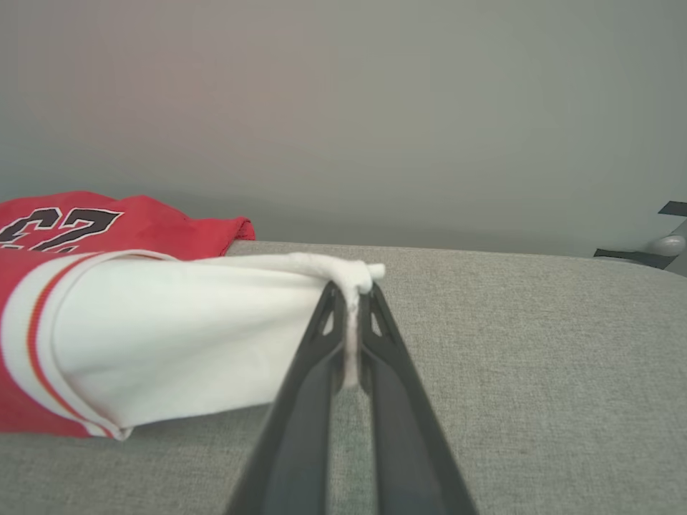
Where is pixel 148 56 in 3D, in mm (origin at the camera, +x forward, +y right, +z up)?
(307, -176, 182)

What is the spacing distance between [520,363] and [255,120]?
1.030 feet

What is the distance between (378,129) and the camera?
0.347 m

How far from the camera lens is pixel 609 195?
38.4cm

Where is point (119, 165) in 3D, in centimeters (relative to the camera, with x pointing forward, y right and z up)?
(41.2, -26.9, 11.1)

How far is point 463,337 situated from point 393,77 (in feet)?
0.742

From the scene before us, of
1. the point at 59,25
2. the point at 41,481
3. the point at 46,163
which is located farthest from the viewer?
the point at 46,163

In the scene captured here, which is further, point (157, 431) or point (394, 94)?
point (394, 94)

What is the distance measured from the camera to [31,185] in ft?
1.483

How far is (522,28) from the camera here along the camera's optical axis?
266mm

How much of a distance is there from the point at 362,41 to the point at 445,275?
202 millimetres

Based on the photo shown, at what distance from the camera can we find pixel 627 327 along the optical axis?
0.821 ft

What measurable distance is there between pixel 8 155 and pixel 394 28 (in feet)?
1.583

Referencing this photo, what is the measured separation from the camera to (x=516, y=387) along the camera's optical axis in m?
0.211

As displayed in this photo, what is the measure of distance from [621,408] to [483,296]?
4.04 inches

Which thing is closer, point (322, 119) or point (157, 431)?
point (157, 431)

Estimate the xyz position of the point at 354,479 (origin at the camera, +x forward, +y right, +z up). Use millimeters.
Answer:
(160, 5, -102)

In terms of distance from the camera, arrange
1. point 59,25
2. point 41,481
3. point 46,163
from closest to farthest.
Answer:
point 41,481 < point 59,25 < point 46,163

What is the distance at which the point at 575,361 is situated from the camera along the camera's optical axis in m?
0.226

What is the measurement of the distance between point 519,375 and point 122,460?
22.5 centimetres

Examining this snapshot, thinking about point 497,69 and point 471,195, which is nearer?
point 497,69

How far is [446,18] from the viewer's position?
0.266 metres

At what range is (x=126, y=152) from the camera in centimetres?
39.6
